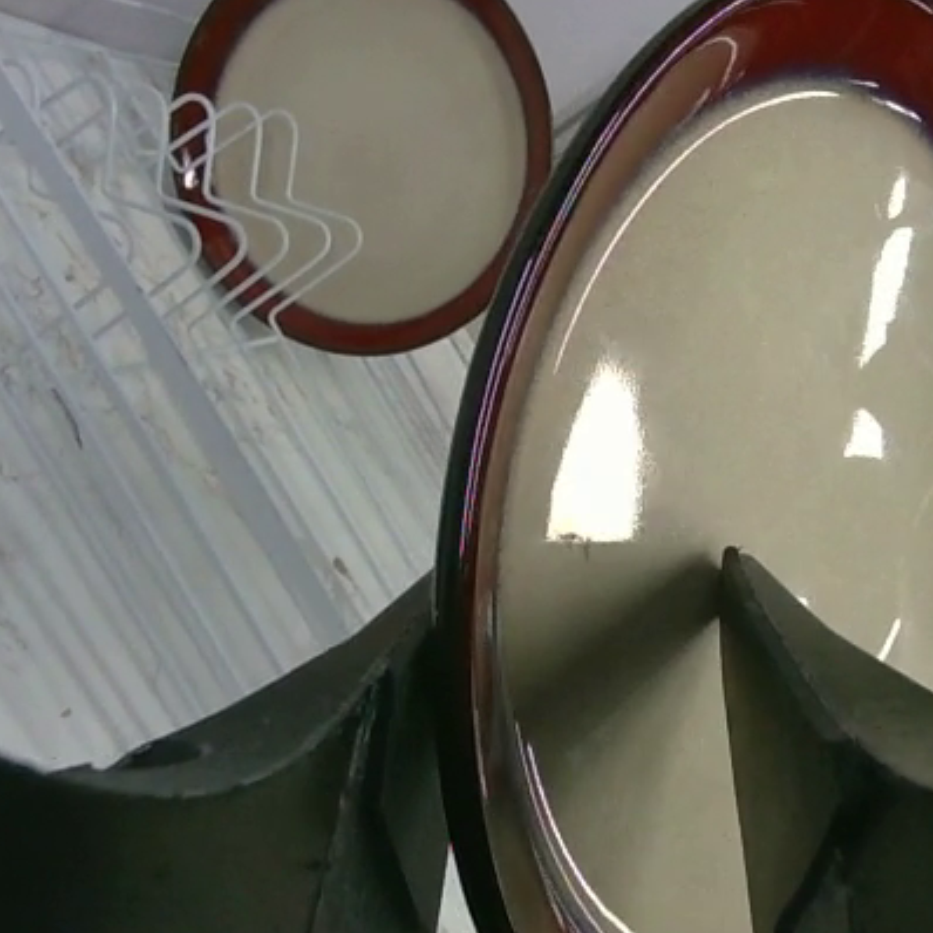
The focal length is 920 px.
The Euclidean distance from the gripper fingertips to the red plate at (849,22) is 11 cm.
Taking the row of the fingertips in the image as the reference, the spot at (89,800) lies below it.
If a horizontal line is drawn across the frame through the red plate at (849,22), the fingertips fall below it.
